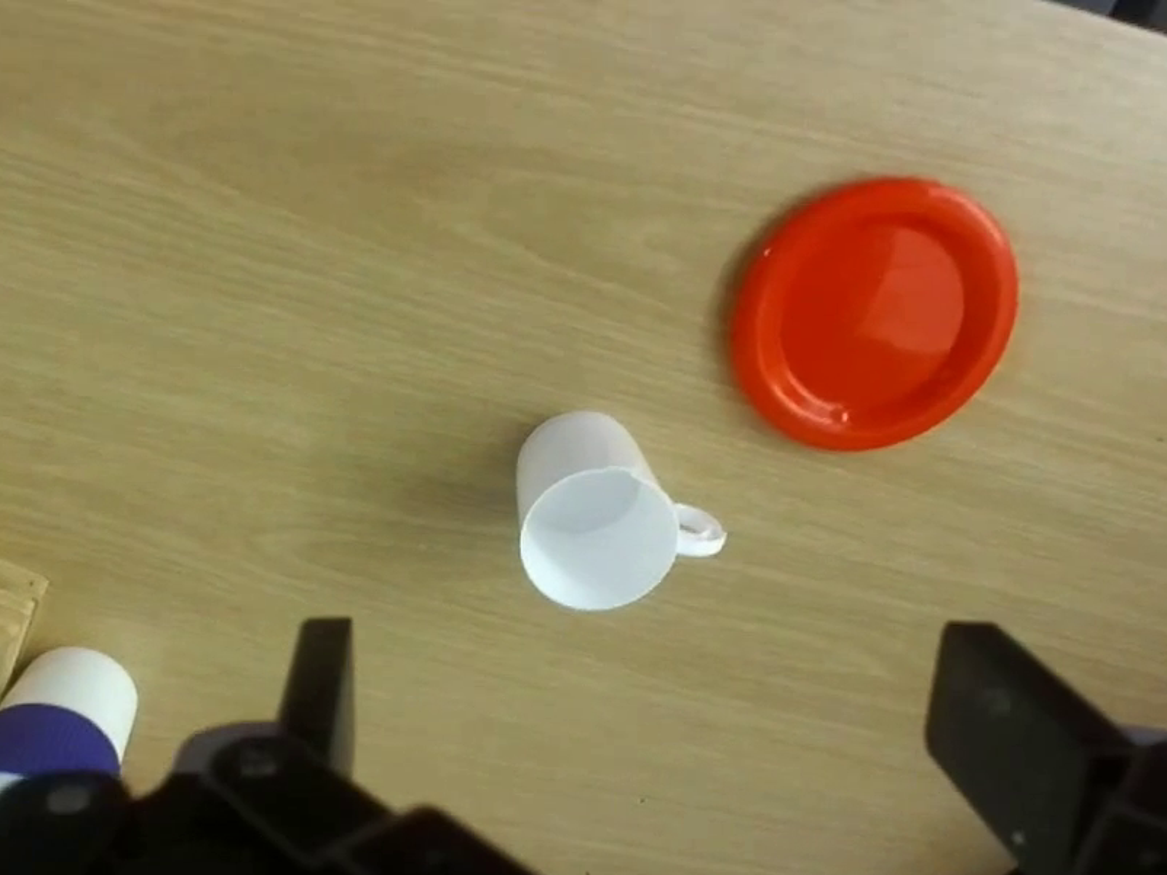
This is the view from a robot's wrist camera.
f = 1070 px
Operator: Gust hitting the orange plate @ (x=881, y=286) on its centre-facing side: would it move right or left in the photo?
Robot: Right
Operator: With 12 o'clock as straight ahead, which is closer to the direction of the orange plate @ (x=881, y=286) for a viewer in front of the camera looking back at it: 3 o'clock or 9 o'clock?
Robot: 9 o'clock
